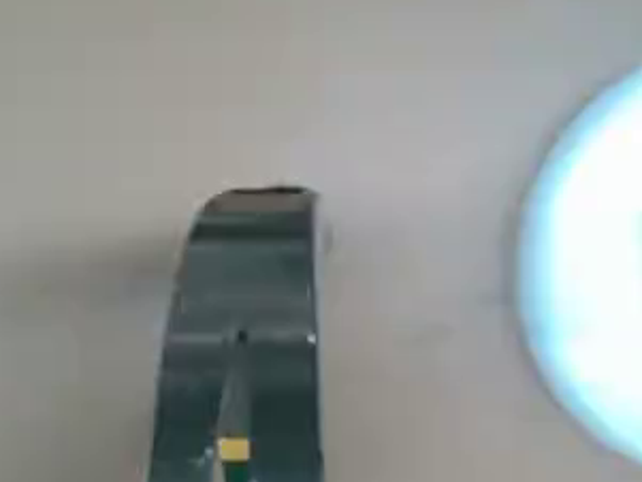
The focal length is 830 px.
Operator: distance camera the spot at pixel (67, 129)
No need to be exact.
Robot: 0.35 m
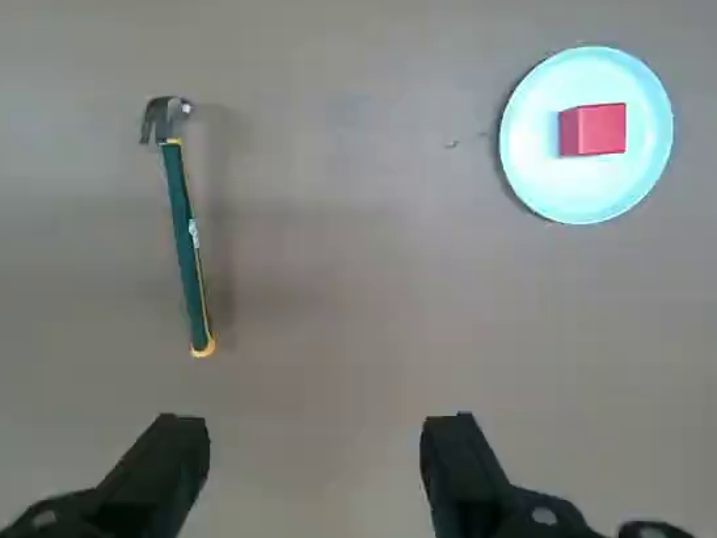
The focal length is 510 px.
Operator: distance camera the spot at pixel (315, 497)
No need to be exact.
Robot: 0.64 m
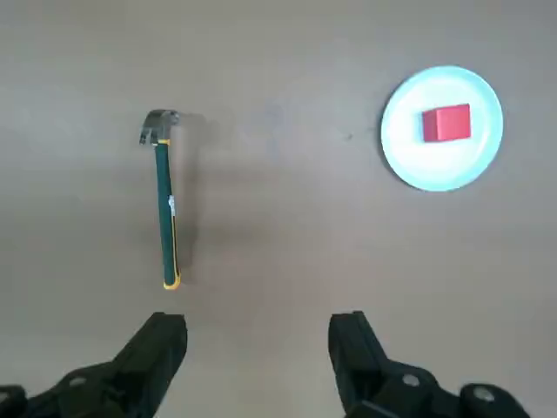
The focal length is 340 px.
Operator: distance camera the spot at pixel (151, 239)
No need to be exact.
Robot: 0.56 m
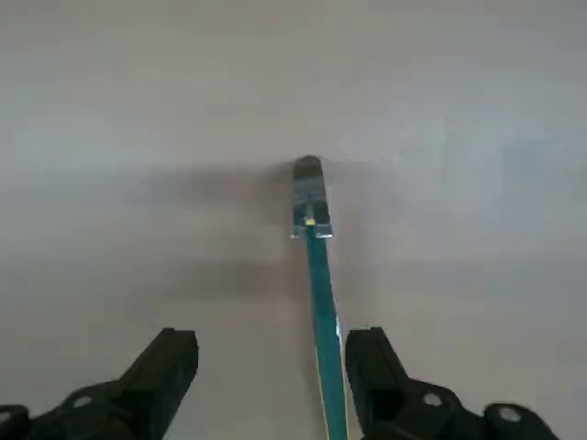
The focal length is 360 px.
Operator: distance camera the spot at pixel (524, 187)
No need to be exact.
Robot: 0.29 m
